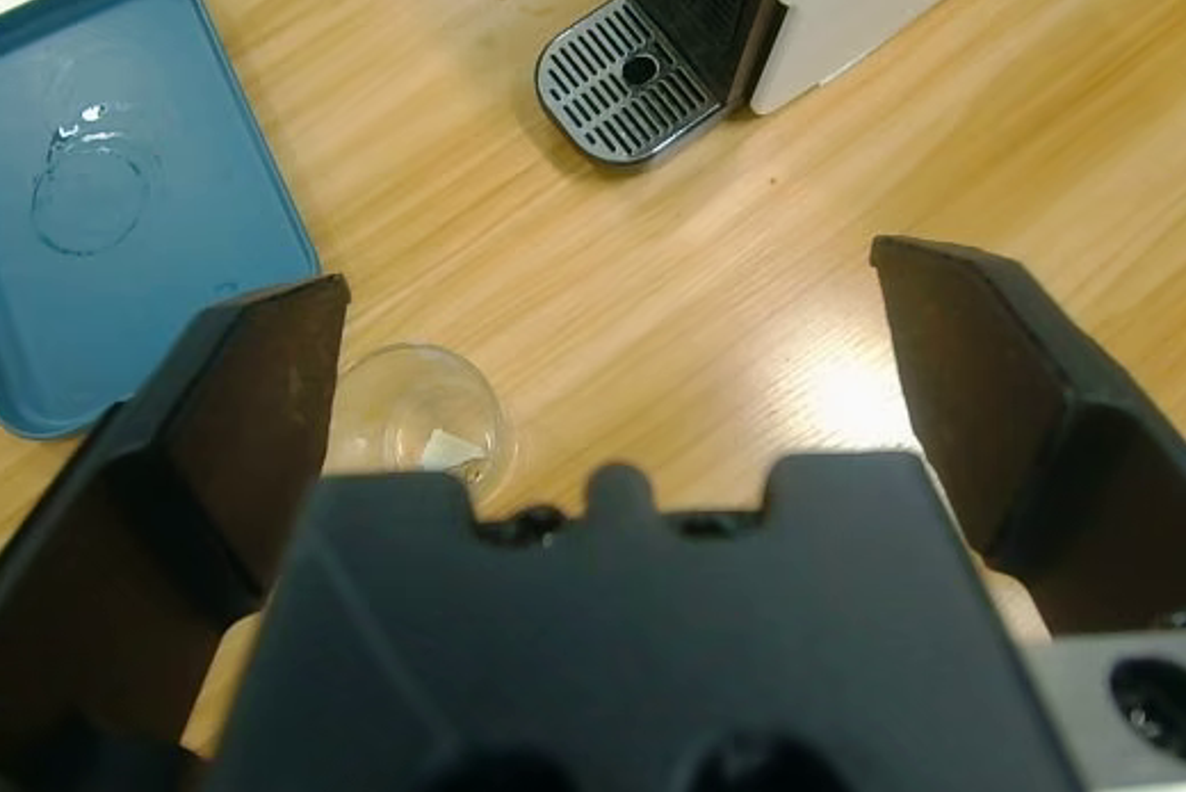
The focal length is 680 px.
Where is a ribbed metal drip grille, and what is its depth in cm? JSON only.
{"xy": [616, 122], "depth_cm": 34.7}
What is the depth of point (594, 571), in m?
0.05
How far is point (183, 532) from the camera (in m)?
0.08
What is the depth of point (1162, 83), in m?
0.39
